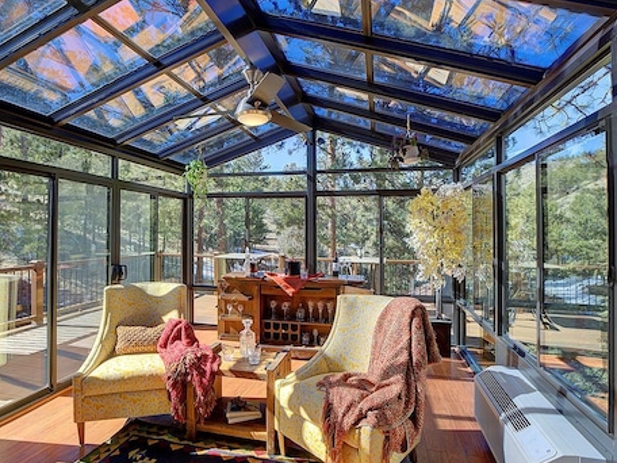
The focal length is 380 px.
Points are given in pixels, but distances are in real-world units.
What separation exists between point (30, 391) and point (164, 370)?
1620 mm

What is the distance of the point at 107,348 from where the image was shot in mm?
3044

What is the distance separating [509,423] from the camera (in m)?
2.26

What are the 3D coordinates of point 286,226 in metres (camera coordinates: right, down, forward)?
(-0.36, -0.08, 5.85)

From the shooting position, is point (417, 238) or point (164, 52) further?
point (417, 238)

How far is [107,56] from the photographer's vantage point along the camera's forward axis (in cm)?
299

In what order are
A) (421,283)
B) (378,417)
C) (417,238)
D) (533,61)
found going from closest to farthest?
(378,417)
(533,61)
(417,238)
(421,283)

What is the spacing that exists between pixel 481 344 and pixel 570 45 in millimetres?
3583

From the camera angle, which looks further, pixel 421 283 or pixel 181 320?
pixel 421 283

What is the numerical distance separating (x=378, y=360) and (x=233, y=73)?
126 inches

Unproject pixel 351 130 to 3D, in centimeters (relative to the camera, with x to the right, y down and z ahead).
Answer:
(62, -151, 557)

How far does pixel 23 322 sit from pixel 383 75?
13.3 ft

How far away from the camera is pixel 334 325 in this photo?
3148 mm

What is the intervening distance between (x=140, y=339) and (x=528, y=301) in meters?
3.11

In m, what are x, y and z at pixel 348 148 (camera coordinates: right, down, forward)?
(0.59, -1.27, 5.69)

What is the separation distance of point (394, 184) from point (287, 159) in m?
1.69

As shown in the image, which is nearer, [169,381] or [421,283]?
[169,381]

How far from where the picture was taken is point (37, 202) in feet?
11.4

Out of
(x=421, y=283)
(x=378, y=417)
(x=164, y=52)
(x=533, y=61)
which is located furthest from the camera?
(x=421, y=283)

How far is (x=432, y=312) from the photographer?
216 inches

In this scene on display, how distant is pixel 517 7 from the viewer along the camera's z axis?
2133 mm

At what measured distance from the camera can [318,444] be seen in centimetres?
232

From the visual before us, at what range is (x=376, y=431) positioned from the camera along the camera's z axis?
210cm
